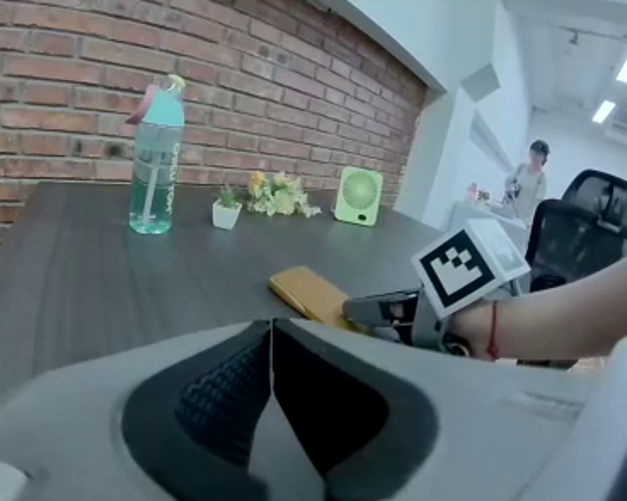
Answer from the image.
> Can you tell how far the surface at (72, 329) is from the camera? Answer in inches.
7.8
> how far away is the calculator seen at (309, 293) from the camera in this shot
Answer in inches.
14.6
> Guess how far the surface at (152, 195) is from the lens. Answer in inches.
14.5
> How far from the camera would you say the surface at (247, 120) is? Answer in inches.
27.8
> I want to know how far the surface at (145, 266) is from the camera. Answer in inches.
12.8
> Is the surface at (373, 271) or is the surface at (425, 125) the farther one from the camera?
surface at (425, 125)
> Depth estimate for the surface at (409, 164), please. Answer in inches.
58.9
